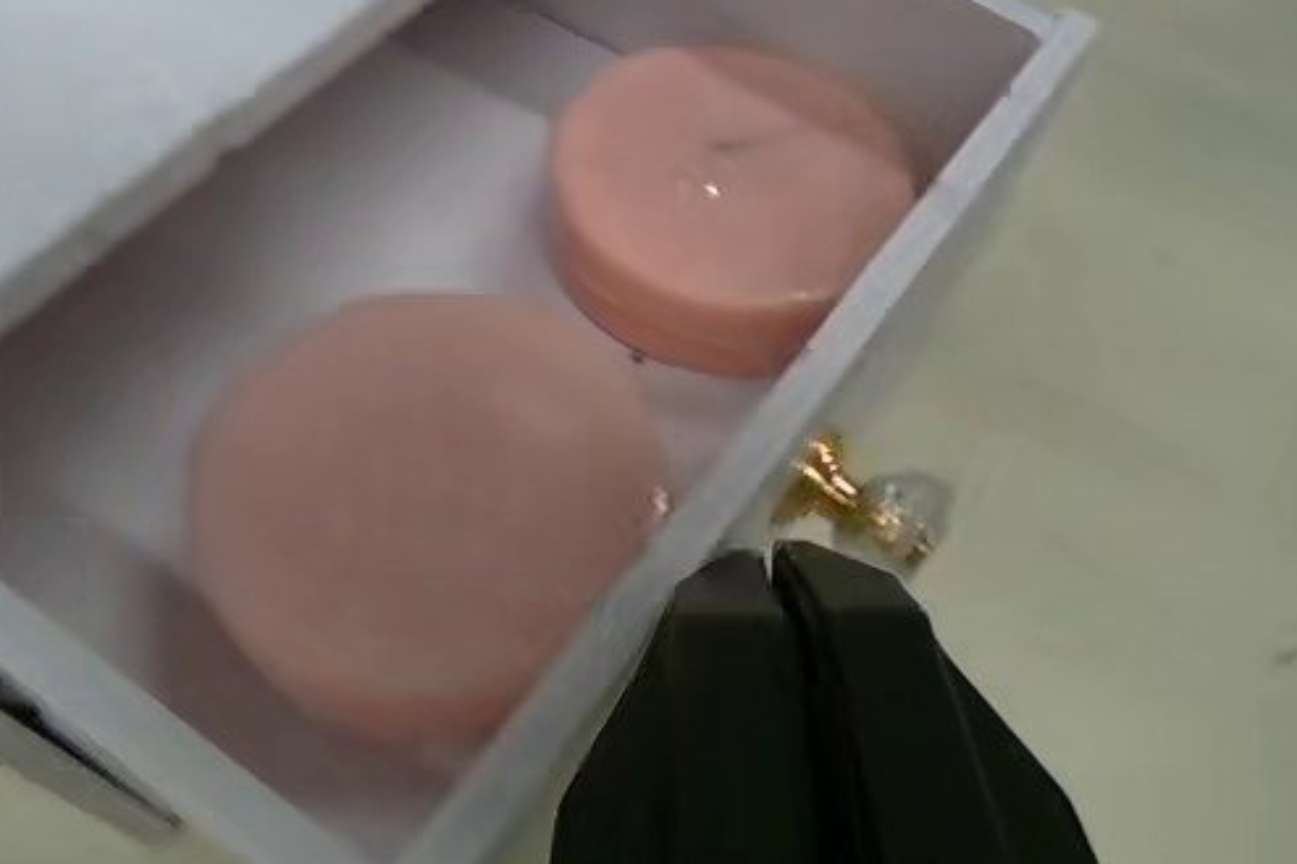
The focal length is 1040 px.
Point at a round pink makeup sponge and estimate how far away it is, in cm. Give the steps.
Position in the image: (426, 481)
Endpoints: (268, 676), (558, 316)
Size in the image = √((558 − 268)² + (676 − 316)²) = 462 px
True size ≈ 5.3 cm
Depth = focal length × true size ÷ size in the image = 1040 × 5.3 ÷ 462 = 11.9 cm
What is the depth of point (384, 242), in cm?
14.8
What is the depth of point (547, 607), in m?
0.107
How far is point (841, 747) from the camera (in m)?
0.065
